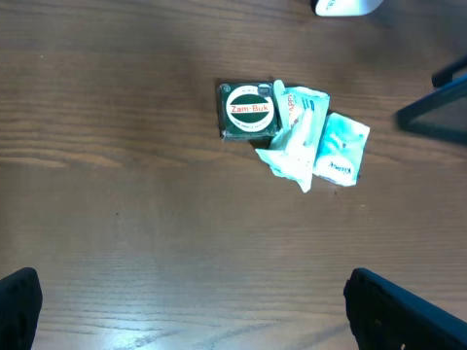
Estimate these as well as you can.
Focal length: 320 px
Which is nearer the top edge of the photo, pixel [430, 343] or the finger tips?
The finger tips are closer to the top edge than pixel [430, 343].
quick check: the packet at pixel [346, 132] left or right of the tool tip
I'd say right.
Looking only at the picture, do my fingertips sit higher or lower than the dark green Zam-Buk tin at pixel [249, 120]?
The fingertips are lower in the picture.
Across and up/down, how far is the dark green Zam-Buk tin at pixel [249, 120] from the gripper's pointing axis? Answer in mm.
You'd move 68 millimetres to the right and 29 millimetres down.
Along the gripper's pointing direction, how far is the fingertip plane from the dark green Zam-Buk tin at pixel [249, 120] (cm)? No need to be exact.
28 centimetres in the pointing direction.
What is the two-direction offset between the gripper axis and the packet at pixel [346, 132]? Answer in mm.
In gripper coordinates, pointing the fingers straight at the packet at pixel [346, 132] calls for a shift of 182 millimetres to the right and 43 millimetres down.
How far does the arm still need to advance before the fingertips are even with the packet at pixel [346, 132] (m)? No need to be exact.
The packet at pixel [346, 132]: 0.28 metres.
